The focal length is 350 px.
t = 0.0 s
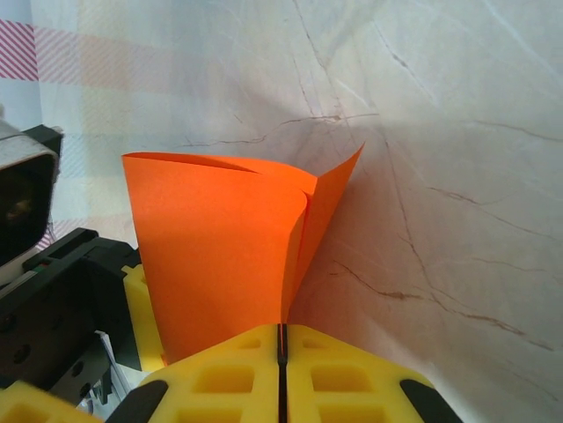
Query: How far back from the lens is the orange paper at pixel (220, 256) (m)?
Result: approx. 0.113m
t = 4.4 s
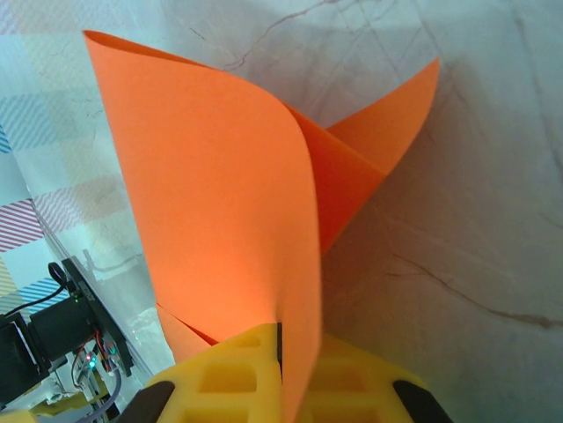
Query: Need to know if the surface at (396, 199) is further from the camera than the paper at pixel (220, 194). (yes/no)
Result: no
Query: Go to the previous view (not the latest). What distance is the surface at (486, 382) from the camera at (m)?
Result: approx. 0.079m
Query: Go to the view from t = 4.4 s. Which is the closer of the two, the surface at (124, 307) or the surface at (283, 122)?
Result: the surface at (283, 122)
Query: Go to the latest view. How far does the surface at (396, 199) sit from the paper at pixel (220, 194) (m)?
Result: approx. 0.045m
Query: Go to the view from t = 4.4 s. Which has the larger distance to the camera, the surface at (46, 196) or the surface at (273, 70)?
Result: the surface at (46, 196)
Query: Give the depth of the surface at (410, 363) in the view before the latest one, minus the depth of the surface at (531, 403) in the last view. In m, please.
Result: 0.038m
